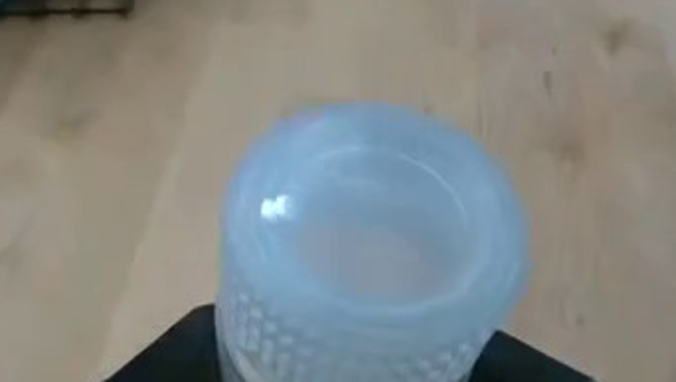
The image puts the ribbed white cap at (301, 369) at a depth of 7.0 cm.
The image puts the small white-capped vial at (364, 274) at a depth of 6.9 cm.
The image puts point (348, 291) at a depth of 6.8 cm.
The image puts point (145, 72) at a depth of 32.6 cm.
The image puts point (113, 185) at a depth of 28.3 cm.
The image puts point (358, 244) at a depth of 7.1 cm.
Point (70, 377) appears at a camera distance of 23.1 cm.
